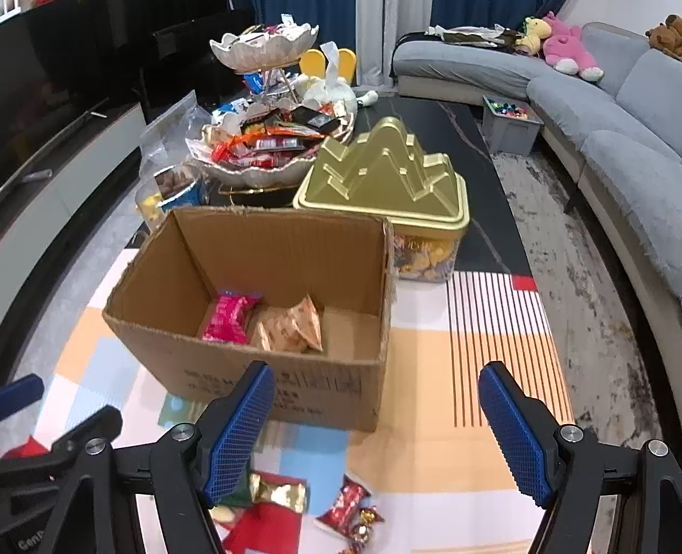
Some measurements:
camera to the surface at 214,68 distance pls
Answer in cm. 159.4 cm
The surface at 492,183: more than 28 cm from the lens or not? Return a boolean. true
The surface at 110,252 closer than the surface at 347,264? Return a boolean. false
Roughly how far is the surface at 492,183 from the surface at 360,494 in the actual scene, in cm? 57.9 cm
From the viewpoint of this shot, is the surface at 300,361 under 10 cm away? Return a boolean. false
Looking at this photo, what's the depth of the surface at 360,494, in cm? 25.3 cm
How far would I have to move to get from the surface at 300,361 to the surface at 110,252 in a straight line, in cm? 135.4 cm
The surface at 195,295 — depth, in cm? 38.4 cm
